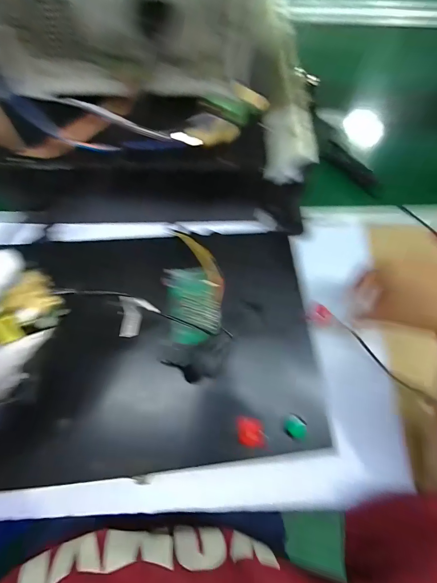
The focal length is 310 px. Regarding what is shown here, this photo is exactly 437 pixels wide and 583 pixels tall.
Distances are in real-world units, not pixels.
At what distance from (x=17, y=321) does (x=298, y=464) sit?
28.6 centimetres

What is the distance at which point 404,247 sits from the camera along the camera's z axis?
370mm

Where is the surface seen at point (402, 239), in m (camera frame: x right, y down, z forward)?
(0.225, -0.064, 0.381)

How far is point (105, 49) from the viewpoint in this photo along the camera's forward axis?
1.000ft

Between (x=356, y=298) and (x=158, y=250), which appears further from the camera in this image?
(x=158, y=250)

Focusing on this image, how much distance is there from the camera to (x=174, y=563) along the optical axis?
253 mm

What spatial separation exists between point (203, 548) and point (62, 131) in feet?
1.315

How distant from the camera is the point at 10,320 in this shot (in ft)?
0.600

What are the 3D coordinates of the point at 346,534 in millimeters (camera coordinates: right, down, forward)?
(121, 229, 295)

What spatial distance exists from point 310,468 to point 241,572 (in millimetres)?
109

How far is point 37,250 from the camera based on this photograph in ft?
1.302

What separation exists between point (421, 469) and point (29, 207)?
0.512 meters

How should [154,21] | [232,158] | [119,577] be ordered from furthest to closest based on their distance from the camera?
[232,158], [154,21], [119,577]

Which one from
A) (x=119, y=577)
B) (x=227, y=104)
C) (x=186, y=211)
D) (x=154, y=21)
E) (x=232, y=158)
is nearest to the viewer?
(x=119, y=577)

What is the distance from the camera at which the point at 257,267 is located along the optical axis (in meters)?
0.372

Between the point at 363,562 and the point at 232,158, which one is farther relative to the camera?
the point at 232,158

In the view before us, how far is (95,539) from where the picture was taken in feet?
0.860

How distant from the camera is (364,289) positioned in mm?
348

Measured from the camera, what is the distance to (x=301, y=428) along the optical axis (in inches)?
10.72

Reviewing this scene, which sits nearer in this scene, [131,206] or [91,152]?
[91,152]

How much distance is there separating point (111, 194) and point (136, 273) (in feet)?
0.456

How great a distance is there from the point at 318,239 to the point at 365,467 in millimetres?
258

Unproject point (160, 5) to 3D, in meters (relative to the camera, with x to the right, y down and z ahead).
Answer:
(-0.049, -0.241, 0.263)
